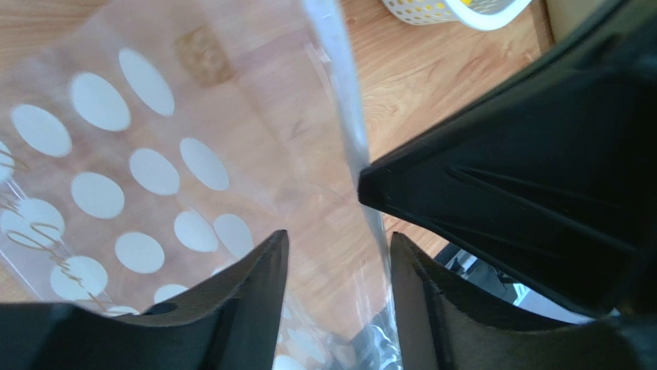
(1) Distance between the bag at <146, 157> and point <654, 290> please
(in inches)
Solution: About 10 inches apart.
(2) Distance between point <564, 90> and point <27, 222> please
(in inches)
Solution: About 11 inches apart.
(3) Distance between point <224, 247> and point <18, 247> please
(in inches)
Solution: About 5 inches apart.
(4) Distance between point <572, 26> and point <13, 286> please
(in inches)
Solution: About 24 inches apart.
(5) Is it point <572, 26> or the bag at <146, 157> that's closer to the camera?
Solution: Looks like the bag at <146, 157>.
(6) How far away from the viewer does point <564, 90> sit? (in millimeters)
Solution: 78 millimeters.
